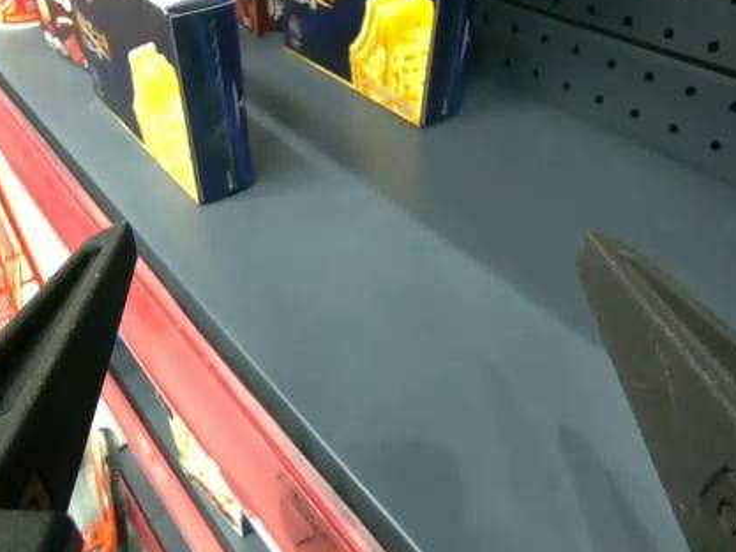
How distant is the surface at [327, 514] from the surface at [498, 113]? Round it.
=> That's roughly 11 inches.
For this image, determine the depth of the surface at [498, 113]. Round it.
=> The camera is 15 inches from the surface at [498, 113].
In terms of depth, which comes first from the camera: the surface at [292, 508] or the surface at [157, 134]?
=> That would be the surface at [292, 508].
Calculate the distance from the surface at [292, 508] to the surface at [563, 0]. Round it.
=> 13 inches or so.
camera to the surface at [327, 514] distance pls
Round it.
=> That's 8 inches.
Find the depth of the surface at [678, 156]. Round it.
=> 14 inches.
